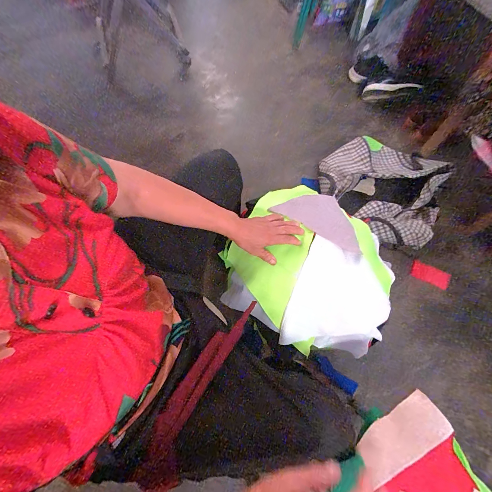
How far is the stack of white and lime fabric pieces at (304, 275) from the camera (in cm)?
58.6
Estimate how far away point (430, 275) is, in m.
0.93
